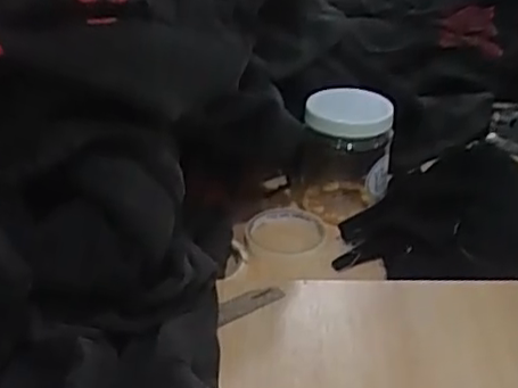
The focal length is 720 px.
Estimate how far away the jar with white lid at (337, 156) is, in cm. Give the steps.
Edge pixels: (336, 87), (336, 224)
Actual size ≈ 15.1 cm
Apparent size = 224 − 87 = 137 px
Depth = focal length × actual size ÷ apparent size = 720 × 15.1 ÷ 137 = 79.4 cm
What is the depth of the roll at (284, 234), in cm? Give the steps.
Edge pixels: (245, 231), (325, 231)
Actual size ≈ 8.5 cm
Apparent size = 325 − 245 = 80 px
Depth = focal length × actual size ÷ apparent size = 720 × 8.5 ÷ 80 = 76.5 cm
